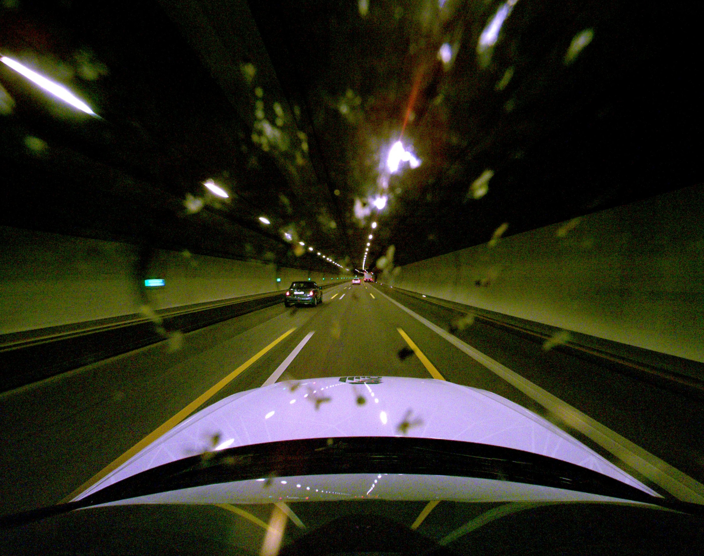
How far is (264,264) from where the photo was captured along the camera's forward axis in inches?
1074

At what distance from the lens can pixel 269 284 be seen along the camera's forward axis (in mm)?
29250

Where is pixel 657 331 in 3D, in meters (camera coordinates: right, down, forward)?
(5.70, 1.03, 4.99)

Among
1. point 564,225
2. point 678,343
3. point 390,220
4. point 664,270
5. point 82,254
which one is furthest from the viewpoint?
point 390,220

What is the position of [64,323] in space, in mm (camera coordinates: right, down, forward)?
(-9587, 1533, 8627)

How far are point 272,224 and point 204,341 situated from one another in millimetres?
11806

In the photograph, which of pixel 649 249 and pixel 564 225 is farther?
pixel 564 225

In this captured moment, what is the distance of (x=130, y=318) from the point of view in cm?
1010

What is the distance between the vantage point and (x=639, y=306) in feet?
17.8

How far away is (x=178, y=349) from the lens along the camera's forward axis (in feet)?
19.0

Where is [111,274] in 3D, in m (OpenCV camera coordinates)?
(-9.88, -0.08, 10.59)

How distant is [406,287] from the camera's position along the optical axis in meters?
30.8

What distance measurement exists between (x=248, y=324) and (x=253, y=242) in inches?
579

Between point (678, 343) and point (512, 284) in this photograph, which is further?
point (512, 284)

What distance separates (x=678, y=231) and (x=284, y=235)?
2032 cm

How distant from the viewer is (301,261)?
41.7 metres

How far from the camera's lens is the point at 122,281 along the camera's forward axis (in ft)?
36.4

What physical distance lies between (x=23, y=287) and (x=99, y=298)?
2329 millimetres

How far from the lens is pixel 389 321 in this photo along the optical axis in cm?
920

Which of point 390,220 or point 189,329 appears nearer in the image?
point 189,329

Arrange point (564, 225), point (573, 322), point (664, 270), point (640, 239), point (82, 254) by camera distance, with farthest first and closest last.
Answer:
point (82, 254) > point (564, 225) > point (573, 322) > point (640, 239) > point (664, 270)

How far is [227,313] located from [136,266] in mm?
5555

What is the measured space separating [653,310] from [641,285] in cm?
57
